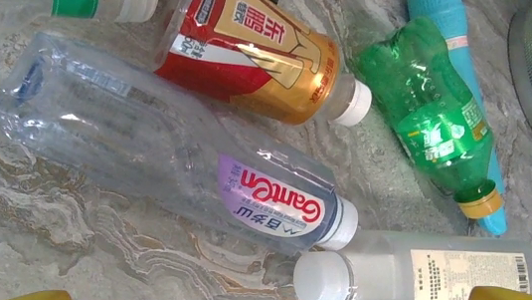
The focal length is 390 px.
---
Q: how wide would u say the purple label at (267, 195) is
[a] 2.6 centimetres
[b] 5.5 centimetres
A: a
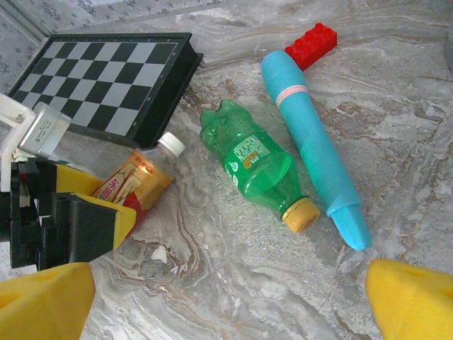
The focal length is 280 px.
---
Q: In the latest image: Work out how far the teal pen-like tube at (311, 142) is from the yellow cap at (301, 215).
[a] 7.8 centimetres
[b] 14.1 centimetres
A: a
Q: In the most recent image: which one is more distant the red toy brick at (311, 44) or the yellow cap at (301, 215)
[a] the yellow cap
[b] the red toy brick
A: b
